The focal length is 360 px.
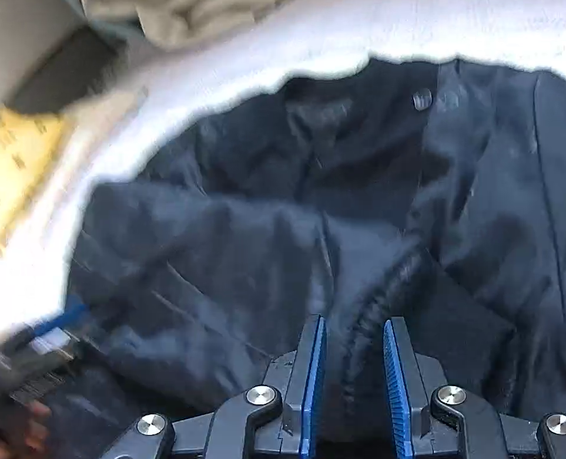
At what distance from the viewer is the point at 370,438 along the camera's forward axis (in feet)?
0.466

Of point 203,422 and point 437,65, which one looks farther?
point 437,65

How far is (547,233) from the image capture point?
0.451 feet

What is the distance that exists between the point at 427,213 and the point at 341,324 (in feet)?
0.276

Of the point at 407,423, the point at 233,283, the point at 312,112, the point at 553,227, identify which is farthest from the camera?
the point at 312,112

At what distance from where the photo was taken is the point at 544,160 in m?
0.152

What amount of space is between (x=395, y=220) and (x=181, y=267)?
0.511 ft

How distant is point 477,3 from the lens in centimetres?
33.9

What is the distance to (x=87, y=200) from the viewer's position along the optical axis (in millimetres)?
361

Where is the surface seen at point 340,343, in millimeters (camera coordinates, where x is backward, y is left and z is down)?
(-156, -24, 51)

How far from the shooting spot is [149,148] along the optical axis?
0.517m

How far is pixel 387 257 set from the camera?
0.565 feet

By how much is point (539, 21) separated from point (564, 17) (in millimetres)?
33

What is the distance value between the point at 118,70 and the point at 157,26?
35.8 cm

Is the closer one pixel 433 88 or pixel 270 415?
pixel 270 415

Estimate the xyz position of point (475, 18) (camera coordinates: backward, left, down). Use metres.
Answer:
(-0.322, -0.207, -0.247)

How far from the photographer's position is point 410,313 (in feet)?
0.513

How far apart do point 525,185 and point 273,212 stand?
15.4cm

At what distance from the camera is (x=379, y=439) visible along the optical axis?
5.57 inches

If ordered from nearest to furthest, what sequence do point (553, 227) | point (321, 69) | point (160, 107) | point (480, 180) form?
point (553, 227) → point (480, 180) → point (321, 69) → point (160, 107)

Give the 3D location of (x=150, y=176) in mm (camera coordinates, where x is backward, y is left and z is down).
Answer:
(-373, 145, -56)

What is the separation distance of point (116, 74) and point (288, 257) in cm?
105.6
